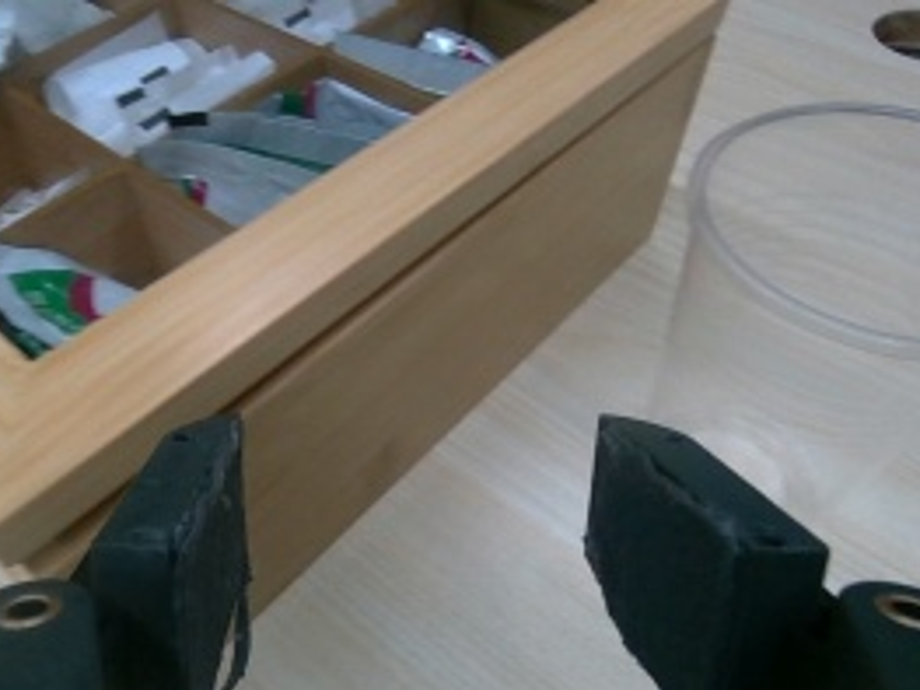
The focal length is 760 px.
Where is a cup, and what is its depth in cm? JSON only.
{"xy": [890, 264], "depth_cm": 16.5}
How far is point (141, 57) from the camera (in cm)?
24.3
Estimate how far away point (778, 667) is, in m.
0.070
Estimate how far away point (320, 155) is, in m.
0.187
